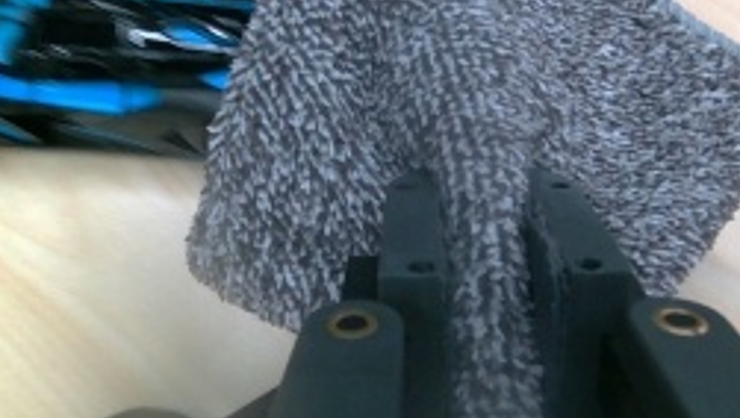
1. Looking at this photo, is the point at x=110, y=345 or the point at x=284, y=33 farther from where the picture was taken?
The point at x=110, y=345.
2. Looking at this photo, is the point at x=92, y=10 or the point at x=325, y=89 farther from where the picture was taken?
The point at x=92, y=10.
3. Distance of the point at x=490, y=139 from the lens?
Approximately 95 mm.
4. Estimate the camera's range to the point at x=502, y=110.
Approximately 98 mm.
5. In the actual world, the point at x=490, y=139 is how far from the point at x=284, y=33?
Approximately 42 mm.
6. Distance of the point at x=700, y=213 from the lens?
Approximately 107 mm.
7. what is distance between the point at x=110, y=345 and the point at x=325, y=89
Approximately 107 mm.
